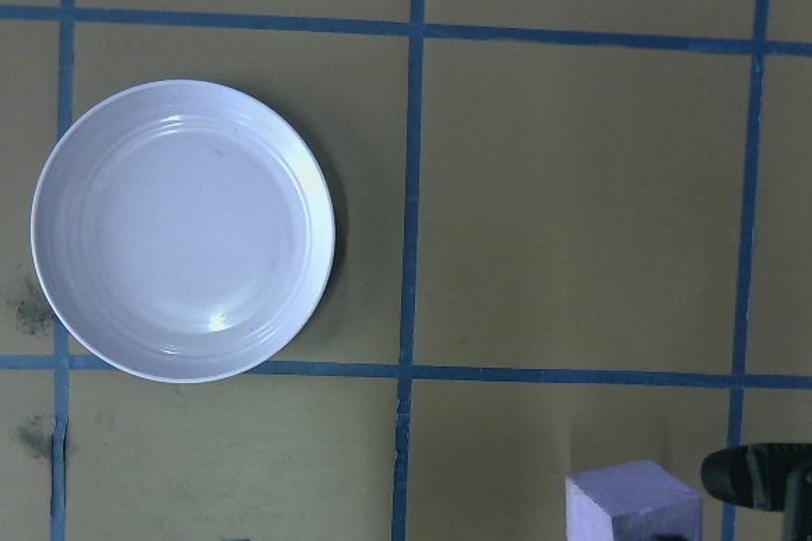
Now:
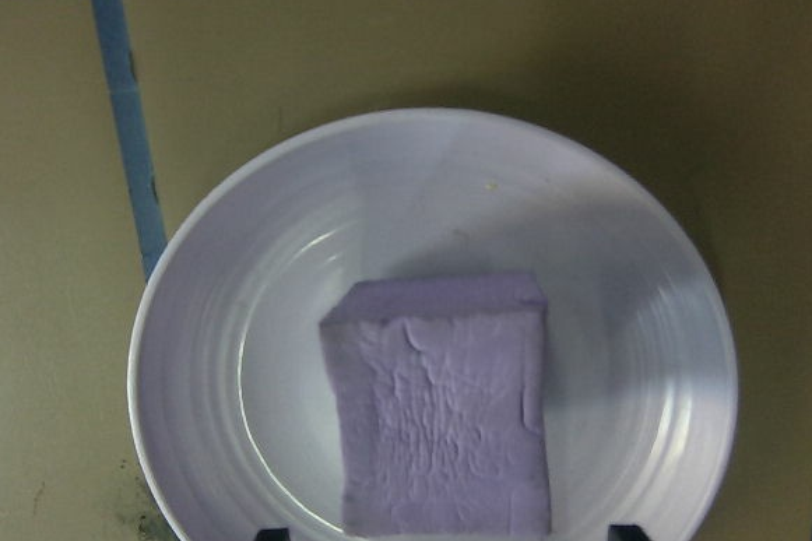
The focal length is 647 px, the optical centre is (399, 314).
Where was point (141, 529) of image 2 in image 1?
[19, 310]
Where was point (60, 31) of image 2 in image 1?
[40, 38]
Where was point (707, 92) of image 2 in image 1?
[335, 102]
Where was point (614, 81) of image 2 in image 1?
[294, 92]
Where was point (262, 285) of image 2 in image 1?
[115, 166]
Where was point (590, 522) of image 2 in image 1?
[275, 315]
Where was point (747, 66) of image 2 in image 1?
[352, 92]
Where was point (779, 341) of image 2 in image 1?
[374, 225]
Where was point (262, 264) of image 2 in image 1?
[116, 155]
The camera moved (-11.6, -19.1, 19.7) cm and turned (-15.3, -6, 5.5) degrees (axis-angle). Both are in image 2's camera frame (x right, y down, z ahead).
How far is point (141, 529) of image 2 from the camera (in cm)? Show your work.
Same point in image 1: (19, 310)
Lens distortion: small
Corrected for the turn = (19, 310) rotated by (15.3, 6, -5.5) degrees = (89, 171)
Parallax in y = 171 − 529 = -358 px
Pixels from centre = 171 − 314 = -143 px
Depth = (focal length × move down − pixels from centre × move ahead) ÷ parallax = (647 × (-19.1) − (-143) × 19.7) ÷ (-358) = (-12357.7 − (-2817.1)) ÷ (-358) = -9540.6 ÷ (-358) = 26.6 cm
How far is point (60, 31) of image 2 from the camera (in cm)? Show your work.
Same point in image 1: (40, 38)
Lens distortion: small
Corrected for the turn = (40, 38) rotated by (15.3, 6, -5.5) degrees = (41, -134)
Parallax in y = -134 − 31 = -165 px
Pixels from centre = -134 − 314 = -448 px
Depth = (focal length × move down − pixels from centre × move ahead) ÷ parallax = (647 × (-19.1) − (-448) × 19.7) ÷ (-165) = (-12357.7 − (-8825.6)) ÷ (-165) = -3532.1 ÷ (-165) = 21.4 cm
